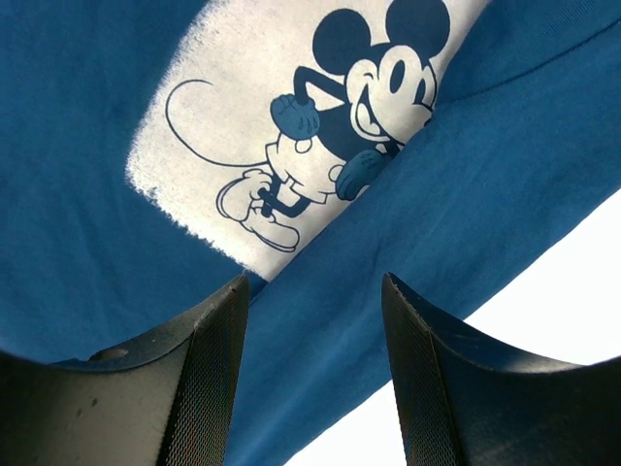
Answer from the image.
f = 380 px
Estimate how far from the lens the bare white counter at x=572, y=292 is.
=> 8.5 inches
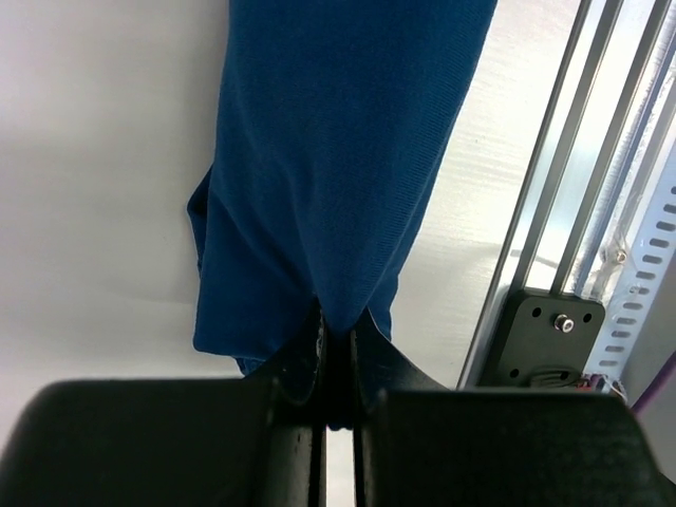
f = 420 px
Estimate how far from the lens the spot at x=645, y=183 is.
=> 9.6 inches
